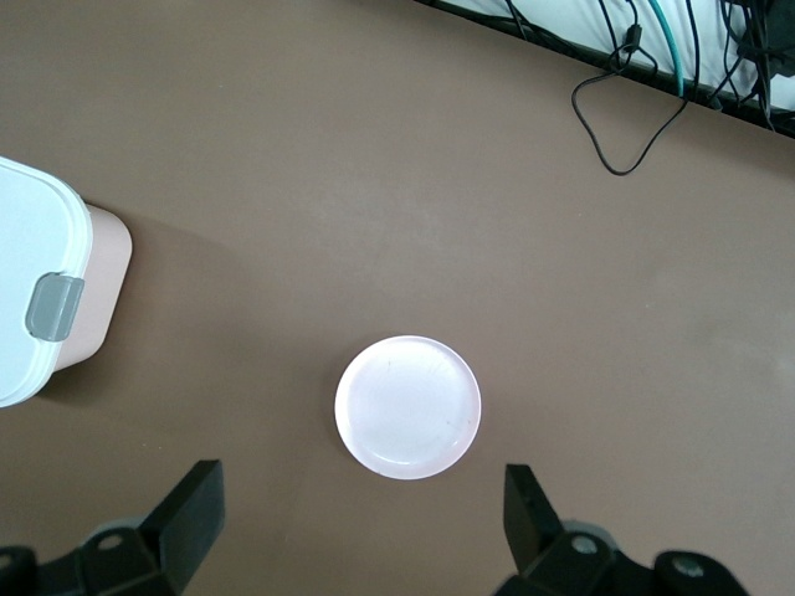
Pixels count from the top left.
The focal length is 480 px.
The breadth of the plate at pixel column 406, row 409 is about 7.3 in.
